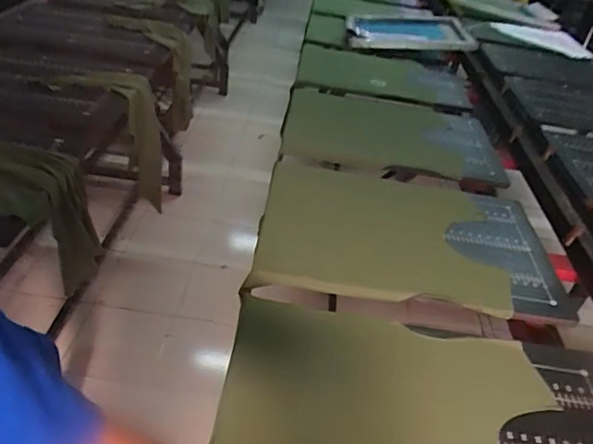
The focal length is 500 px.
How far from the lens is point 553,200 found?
1357mm

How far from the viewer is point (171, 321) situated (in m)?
1.740

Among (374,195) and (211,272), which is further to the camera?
(211,272)

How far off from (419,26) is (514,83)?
554mm

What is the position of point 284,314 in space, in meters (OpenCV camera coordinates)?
(-0.018, 0.144, 0.776)

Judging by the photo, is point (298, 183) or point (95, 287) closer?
point (298, 183)

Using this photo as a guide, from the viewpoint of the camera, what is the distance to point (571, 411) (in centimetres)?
73.3

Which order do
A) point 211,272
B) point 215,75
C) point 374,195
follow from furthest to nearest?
point 215,75
point 211,272
point 374,195

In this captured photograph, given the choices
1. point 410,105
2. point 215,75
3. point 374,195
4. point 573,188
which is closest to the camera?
point 374,195

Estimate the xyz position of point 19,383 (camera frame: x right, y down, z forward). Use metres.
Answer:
(-0.162, 0.095, 0.294)

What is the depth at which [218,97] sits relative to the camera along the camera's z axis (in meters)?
2.841

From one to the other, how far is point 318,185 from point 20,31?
1149 millimetres

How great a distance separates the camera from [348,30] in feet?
6.143

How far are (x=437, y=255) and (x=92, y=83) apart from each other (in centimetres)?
99.2

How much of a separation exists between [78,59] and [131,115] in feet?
0.958

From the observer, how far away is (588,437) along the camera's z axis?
0.697 metres

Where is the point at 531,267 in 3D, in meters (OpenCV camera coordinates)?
(0.466, 0.090, 0.991)

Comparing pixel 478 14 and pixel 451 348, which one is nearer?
pixel 451 348

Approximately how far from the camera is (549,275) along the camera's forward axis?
99.0 cm

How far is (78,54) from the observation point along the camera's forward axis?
1475 mm

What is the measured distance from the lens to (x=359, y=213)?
1.144 m

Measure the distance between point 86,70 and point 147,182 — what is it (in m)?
0.344

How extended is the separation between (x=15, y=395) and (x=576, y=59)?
2389mm
